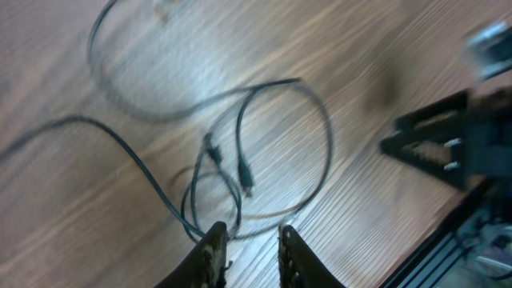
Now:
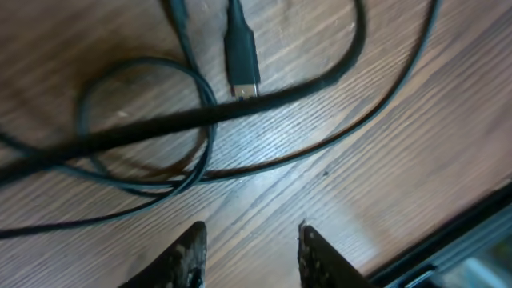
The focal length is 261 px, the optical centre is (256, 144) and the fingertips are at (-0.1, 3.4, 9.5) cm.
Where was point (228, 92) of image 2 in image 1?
[242, 189]
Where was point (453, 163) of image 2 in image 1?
[383, 219]
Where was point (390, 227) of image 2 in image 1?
[356, 269]
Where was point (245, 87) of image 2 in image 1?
[249, 187]
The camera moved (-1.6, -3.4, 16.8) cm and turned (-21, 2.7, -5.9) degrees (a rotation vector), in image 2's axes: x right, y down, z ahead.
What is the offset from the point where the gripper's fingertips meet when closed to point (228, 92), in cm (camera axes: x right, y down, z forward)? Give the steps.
Same point in image 1: (242, 189)
Lens distortion: small
With the camera's turn undone = (242, 189) rotated by (21, -2.7, 5.9) degrees = (230, 90)
Shift in x = 230 − 228 = 2 px, too small to triangulate
Estimated depth ≈ 13.9 cm
Right of the camera = (x − centre x) × depth ÷ focal length = (228 − 256) × 13.9 ÷ 261 = -1.5 cm
Down from the camera = (y − centre y) × depth ÷ focal length = (92 − 144) × 13.9 ÷ 261 = -2.8 cm
From the fingertips = (right, down, depth) − fingertips = (-1.5, -2.8, 13.9) − (-0.1, 3.4, 9.5) = (-1.4, -6.2, 4.4) cm
If I closed now, would that point be between the fingertips? no
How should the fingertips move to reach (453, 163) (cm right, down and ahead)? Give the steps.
Same point in image 1: (383, 219)
Lens distortion: small
With the camera's turn undone = (383, 219) rotated by (21, -2.7, 5.9) degrees = (360, 132)
Shift in x = 360 − 453 = -93 px
Pixels from centre = 360 − 256 = 104 px
Depth = (focal length × move right − pixels from centre × move ahead) ÷ shift = (261 × (-1.6) − 104 × 16.8) ÷ (-93) = (-417.6 − 1747.2) ÷ (-93) = -2164.8 ÷ (-93) = 23.3 cm
Right of the camera ≈ 17.8 cm
Down from the camera ≈ 1.7 cm
From the fingertips = (right, down, depth) − fingertips = (17.8, 1.7, 23.3) − (-0.1, 3.4, 9.5) = (17.9, -1.7, 13.8) cm
If I closed now, would that point be between the fingertips? no
